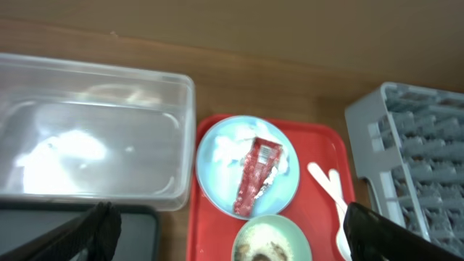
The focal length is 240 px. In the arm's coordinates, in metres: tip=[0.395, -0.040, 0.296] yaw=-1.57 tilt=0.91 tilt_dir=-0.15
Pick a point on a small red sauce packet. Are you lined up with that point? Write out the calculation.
Small red sauce packet: at (255, 174)
Going straight down, the gripper lands at: (194, 233)
Error right in the picture ≈ 0.092 m
Error up in the picture ≈ 0.091 m
Picture right, in the arm's axes = (cos(yaw), sin(yaw)) = (cos(-1.57), sin(-1.57)) = (0.001, -1.000)
Picture up, in the arm's axes = (-sin(yaw), cos(yaw)) = (1.000, 0.001)
Move = error right × picture right + error up × picture up = 0.092 × (0.001, -1.000) + 0.091 × (1.000, 0.001) = (0.091, -0.092) m
Target = tip + move = (0.395, -0.040) + (0.091, -0.092) = (0.486, -0.132) m
Distance to move = √(0.091² + (-0.092)²) = 0.129 m
Lined up (within 0.02 m)? 0.129 ≥ 0.02, so no
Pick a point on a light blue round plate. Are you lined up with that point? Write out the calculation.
Light blue round plate: at (210, 170)
Going straight down, the gripper lands at: (194, 233)
Error right in the picture ≈ 0.020 m
Error up in the picture ≈ 0.101 m
Picture right, in the arm's axes = (cos(yaw), sin(yaw)) = (cos(-1.57), sin(-1.57)) = (0.001, -1.000)
Picture up, in the arm's axes = (-sin(yaw), cos(yaw)) = (1.000, 0.001)
Move = error right × picture right + error up × picture up = 0.020 × (0.001, -1.000) + 0.101 × (1.000, 0.001) = (0.101, -0.020) m
Target = tip + move = (0.395, -0.040) + (0.101, -0.020) = (0.496, -0.060) m
Distance to move = √(0.101² + (-0.020)²) = 0.103 m
Lined up (within 0.02 m)? 0.103 ≥ 0.02, so no
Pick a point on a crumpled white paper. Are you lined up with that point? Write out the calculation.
Crumpled white paper: at (231, 148)
Going straight down, the gripper lands at: (194, 233)
Error right in the picture ≈ 0.057 m
Error up in the picture ≈ 0.146 m
Picture right, in the arm's axes = (cos(yaw), sin(yaw)) = (cos(-1.57), sin(-1.57)) = (0.001, -1.000)
Picture up, in the arm's axes = (-sin(yaw), cos(yaw)) = (1.000, 0.001)
Move = error right × picture right + error up × picture up = 0.057 × (0.001, -1.000) + 0.146 × (1.000, 0.001) = (0.146, -0.057) m
Target = tip + move = (0.395, -0.040) + (0.146, -0.057) = (0.541, -0.097) m
Distance to move = √(0.146² + (-0.057)²) = 0.157 m
Lined up (within 0.02 m)? 0.157 ≥ 0.02, so no
